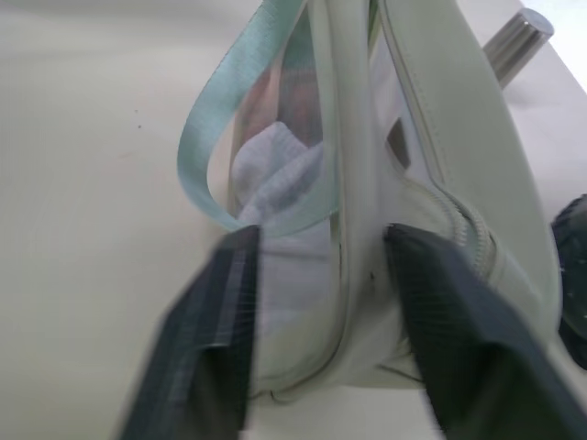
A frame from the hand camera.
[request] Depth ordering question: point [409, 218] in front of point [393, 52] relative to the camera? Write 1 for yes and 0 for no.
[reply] 1
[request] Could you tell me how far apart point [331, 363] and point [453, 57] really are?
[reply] 5.1 in
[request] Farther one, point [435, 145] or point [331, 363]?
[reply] point [435, 145]
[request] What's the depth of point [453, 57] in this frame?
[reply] 5.8 in
